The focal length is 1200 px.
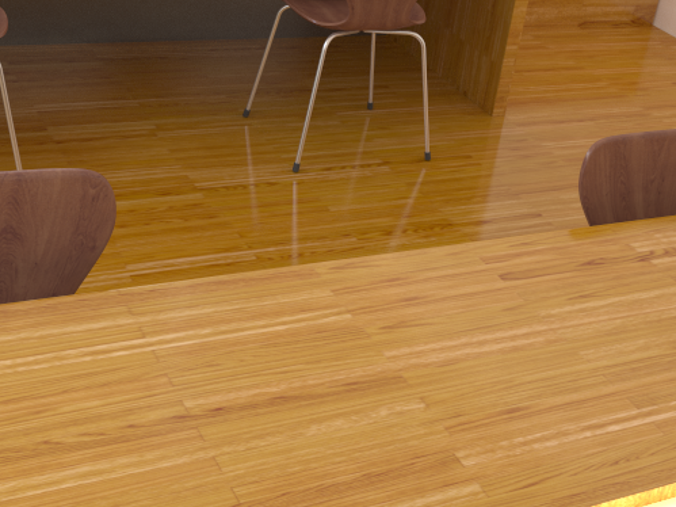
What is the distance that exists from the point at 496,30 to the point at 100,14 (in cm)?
124

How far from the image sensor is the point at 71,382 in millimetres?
1306

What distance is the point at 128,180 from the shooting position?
9.99 feet

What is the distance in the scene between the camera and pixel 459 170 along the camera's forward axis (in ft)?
11.0

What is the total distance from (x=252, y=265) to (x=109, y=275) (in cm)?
32

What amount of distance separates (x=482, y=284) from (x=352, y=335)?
235 millimetres

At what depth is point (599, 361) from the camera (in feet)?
4.82

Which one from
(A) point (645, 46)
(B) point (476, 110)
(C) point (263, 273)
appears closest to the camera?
(C) point (263, 273)

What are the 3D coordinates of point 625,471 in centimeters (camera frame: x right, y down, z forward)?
(31, 23, 129)

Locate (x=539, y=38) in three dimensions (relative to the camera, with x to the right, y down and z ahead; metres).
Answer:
(0.77, -0.82, 4.51)

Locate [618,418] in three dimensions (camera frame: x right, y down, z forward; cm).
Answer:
(32, 19, 137)

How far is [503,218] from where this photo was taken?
3.13 metres

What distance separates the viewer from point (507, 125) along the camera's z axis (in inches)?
146

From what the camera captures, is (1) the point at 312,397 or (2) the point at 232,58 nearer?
(1) the point at 312,397

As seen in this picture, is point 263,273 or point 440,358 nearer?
point 440,358

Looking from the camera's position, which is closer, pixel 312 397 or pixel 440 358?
pixel 312 397

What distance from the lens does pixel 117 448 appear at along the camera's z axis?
1.22 metres

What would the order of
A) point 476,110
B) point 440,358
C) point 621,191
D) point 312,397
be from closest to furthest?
1. point 312,397
2. point 440,358
3. point 621,191
4. point 476,110

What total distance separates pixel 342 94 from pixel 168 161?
0.77m

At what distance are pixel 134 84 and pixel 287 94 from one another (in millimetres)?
457

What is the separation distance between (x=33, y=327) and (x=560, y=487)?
61 cm

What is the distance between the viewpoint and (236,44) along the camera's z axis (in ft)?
13.1

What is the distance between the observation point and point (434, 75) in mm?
4002
